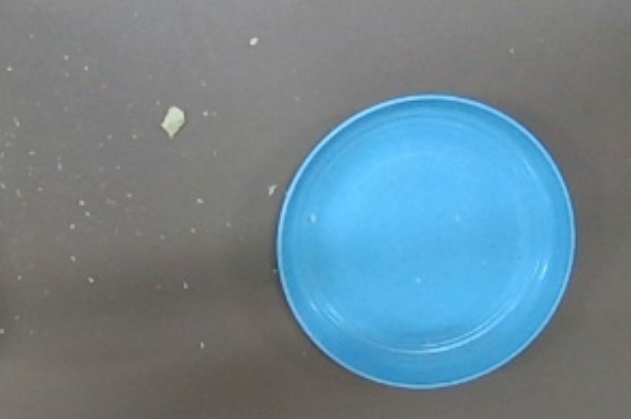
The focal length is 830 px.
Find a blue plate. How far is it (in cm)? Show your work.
Position in the image: (424, 249)
Edge pixels: (279, 241), (574, 241)
Apparent span = 574 - 279 = 295 px
Actual span ≈ 19.7 cm
Distance from the camera = focal length × actual span / apparent span = 830 × 19.7 / 295 = 55.4 cm
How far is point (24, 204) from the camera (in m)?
0.563
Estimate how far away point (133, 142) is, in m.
0.559
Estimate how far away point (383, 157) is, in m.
0.556
